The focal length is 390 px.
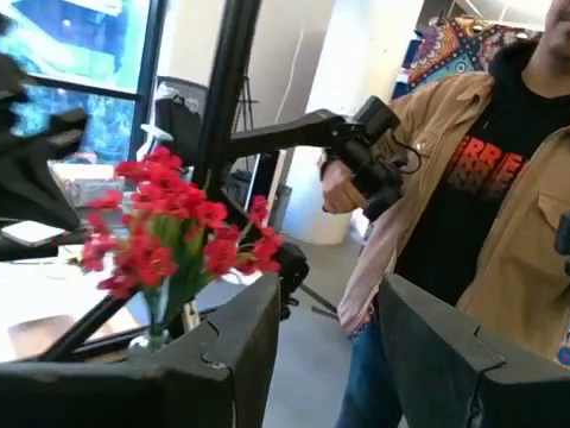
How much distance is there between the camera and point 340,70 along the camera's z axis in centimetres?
288.8

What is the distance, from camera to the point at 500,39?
143.1cm

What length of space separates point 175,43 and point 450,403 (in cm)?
316.8

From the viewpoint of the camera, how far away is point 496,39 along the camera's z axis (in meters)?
1.435

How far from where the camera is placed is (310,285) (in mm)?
2924

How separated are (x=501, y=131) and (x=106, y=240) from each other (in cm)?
56.2

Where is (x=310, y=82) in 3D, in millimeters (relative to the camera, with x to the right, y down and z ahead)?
(227, -1148, 3372)

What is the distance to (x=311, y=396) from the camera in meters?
1.843

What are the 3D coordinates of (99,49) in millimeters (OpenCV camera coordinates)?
(-1377, -1220, 2888)

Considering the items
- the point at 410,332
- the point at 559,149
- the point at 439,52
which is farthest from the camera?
the point at 439,52

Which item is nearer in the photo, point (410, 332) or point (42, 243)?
point (410, 332)

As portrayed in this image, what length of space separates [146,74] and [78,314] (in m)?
2.742

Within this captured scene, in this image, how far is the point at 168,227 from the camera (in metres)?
0.403

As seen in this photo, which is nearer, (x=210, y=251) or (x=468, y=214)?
(x=210, y=251)

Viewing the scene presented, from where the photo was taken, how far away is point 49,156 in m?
0.355

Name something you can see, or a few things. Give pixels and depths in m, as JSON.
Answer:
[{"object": "tan jacket", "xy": [519, 203], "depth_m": 0.541}]

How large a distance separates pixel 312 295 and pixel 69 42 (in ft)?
8.309

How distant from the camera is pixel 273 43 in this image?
313.8 cm
